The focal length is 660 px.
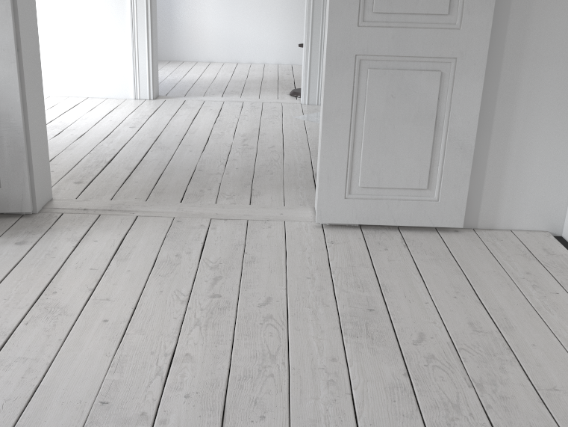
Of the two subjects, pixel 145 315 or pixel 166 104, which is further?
pixel 166 104

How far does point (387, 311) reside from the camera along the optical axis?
2288 millimetres

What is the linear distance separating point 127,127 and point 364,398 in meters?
3.50

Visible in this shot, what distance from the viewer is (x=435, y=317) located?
2.26 m

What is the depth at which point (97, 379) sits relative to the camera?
6.01 feet

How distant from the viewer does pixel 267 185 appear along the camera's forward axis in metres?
3.60

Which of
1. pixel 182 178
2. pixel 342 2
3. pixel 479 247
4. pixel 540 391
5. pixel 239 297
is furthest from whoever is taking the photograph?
pixel 182 178

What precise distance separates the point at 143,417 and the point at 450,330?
1044 mm

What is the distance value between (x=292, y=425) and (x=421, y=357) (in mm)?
527

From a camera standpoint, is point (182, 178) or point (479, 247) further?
point (182, 178)

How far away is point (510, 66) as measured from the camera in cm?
285

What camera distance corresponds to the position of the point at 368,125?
286 cm

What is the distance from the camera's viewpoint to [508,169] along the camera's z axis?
3003 millimetres

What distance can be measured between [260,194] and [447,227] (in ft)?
3.15

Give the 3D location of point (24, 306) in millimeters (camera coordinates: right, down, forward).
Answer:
(-881, 314, 2210)

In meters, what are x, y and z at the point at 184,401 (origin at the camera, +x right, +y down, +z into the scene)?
(-0.26, 0.50, 1.75)

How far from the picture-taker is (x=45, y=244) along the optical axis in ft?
8.91

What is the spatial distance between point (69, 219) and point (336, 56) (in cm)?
140

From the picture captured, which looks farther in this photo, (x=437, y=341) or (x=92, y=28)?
(x=92, y=28)

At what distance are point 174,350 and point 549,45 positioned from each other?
2004 mm

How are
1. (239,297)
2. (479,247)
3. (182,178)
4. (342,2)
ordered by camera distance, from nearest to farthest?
(239,297) → (342,2) → (479,247) → (182,178)

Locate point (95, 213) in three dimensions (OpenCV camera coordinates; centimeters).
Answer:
(-88, 0, 308)

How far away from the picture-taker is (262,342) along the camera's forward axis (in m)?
2.06
